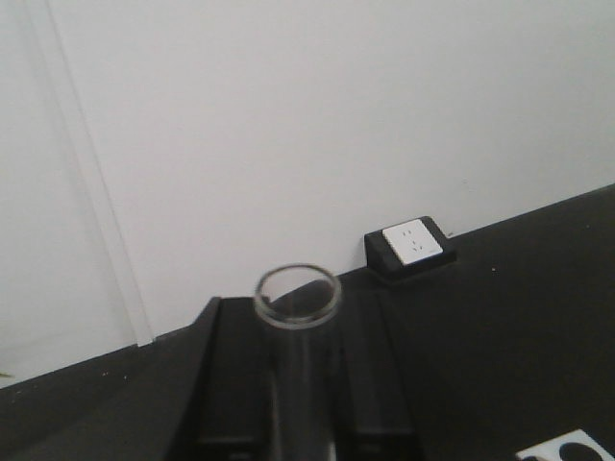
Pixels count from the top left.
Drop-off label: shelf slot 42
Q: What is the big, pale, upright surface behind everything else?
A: It is a white wall.
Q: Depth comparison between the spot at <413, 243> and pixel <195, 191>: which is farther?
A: spot at <413, 243>
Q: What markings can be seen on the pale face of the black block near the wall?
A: It has a few small dark dots on it.
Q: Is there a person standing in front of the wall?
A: No, there is nobody in view.
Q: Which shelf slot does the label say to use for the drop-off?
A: The label says shelf slot 42.
